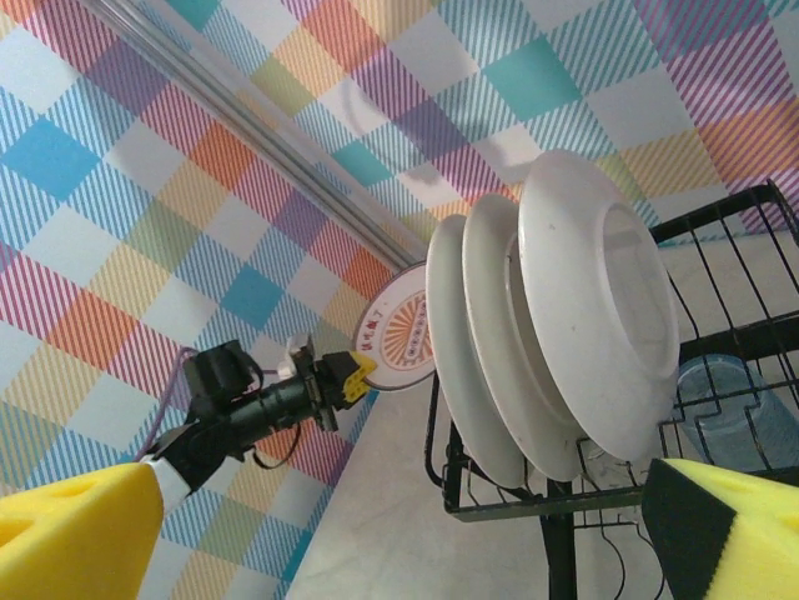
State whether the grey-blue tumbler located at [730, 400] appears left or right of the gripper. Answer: right
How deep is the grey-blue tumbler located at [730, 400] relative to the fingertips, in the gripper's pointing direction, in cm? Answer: 21.8
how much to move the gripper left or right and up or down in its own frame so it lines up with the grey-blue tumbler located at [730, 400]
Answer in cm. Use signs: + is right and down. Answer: (24.2, 14.7)
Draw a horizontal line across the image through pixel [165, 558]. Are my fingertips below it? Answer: no
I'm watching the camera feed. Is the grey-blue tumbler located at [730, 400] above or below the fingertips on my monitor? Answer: above
